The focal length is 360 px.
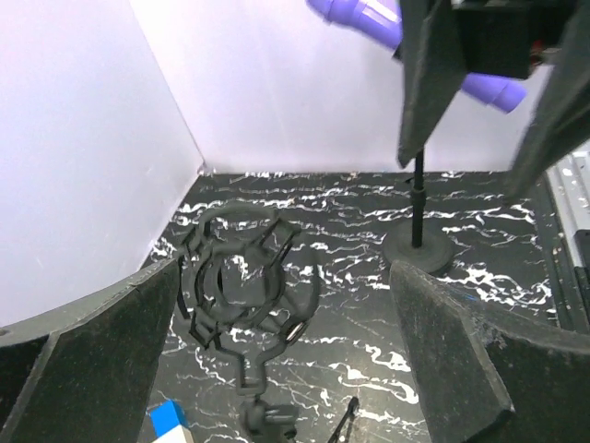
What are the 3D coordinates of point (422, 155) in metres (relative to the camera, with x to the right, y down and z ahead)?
(0.169, -0.086, 0.451)

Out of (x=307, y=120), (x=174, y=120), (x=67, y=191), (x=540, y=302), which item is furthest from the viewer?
(x=174, y=120)

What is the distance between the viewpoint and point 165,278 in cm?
13.6

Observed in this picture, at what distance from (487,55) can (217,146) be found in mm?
732

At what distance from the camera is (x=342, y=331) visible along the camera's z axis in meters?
0.534

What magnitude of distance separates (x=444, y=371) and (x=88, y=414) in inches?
3.63

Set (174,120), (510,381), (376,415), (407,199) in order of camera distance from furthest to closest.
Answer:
(174,120)
(407,199)
(376,415)
(510,381)

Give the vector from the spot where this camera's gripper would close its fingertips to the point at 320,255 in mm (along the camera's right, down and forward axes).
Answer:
(59, 36, 494)

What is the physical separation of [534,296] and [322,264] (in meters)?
0.315

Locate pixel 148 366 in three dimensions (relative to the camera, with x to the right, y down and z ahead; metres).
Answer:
(-0.047, 0.048, 0.120)

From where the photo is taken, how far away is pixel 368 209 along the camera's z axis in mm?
692

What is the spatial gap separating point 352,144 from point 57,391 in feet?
2.411

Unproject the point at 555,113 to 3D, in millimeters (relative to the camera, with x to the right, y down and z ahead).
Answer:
(118, -49, 157)

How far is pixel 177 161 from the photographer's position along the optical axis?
837 mm

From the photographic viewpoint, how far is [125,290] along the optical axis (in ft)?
0.345

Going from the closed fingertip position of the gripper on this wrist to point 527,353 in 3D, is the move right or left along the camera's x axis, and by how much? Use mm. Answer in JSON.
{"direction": "right", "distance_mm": 46}

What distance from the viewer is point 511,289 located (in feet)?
1.703

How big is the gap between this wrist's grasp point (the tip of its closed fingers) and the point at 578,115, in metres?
0.156

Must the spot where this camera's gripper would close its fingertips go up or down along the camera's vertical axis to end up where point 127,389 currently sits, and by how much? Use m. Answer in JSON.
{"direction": "down", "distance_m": 0.030}

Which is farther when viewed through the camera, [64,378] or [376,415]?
[376,415]

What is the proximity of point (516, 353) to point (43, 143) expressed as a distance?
64.6 centimetres

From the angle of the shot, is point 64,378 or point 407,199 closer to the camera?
point 64,378

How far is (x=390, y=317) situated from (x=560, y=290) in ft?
0.785

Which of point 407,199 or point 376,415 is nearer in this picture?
point 376,415

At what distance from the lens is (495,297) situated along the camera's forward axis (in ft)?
1.693

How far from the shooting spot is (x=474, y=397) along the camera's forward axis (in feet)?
0.276

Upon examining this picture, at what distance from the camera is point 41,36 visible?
528 mm
